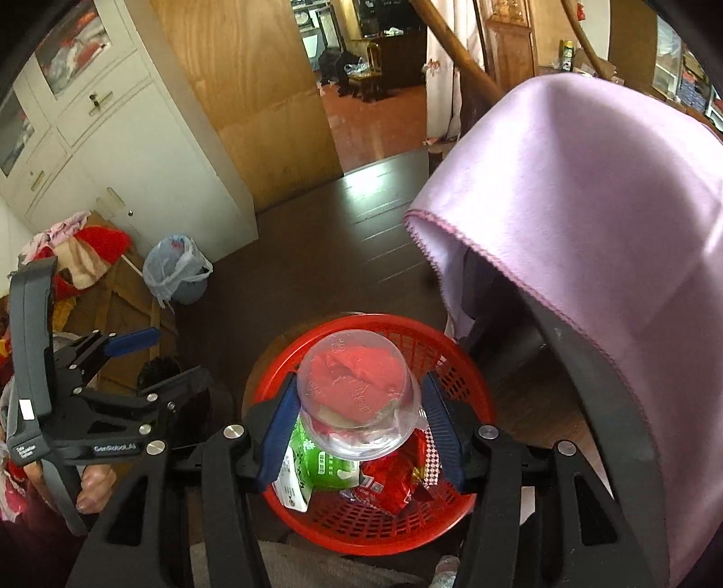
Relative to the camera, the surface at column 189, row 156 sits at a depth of 29 in.
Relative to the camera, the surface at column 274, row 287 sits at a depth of 40 in.
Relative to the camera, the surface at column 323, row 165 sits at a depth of 53 in.
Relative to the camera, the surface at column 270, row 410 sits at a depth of 3 in.
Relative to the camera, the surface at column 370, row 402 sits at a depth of 4 in.
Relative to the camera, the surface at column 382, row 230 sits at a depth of 39 in.
